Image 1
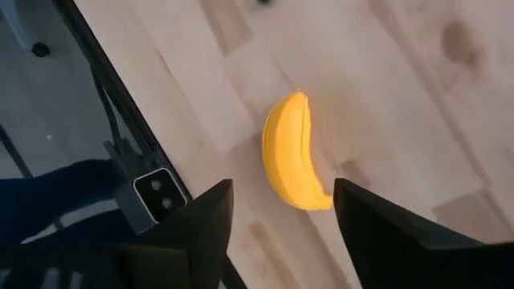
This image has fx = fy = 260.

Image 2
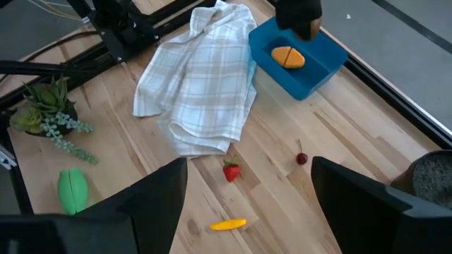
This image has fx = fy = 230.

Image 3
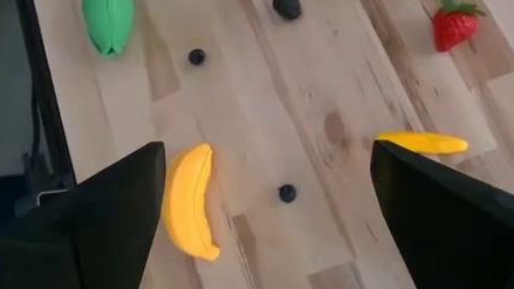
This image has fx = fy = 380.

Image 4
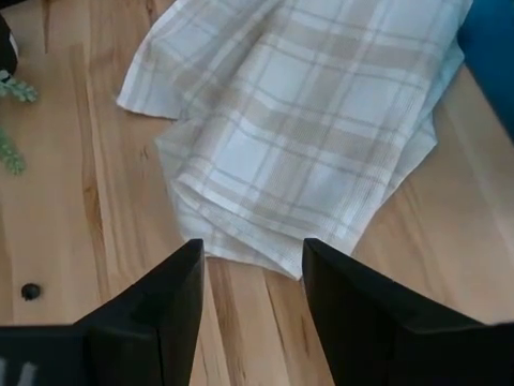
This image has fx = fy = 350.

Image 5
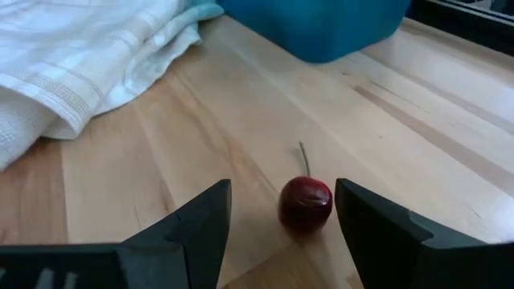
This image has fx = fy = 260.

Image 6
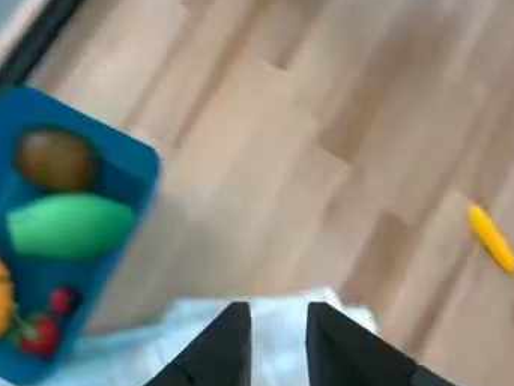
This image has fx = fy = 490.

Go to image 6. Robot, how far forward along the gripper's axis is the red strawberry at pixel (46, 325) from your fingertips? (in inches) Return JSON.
{"estimate_in": 8.8}
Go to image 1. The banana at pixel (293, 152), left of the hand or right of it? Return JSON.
{"estimate": "right"}
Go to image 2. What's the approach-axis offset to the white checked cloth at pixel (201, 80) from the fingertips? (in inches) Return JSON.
{"estimate_in": 16.7}
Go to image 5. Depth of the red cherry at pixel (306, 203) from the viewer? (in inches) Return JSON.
{"estimate_in": 3.9}
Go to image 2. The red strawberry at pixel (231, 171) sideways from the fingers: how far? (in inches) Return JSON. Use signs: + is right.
{"right_in": -0.4}
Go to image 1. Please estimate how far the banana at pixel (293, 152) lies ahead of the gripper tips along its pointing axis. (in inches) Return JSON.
{"estimate_in": 3.2}
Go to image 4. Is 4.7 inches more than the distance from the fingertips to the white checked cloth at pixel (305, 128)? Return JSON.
{"estimate": false}
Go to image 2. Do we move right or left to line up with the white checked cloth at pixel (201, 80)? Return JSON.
{"estimate": "left"}
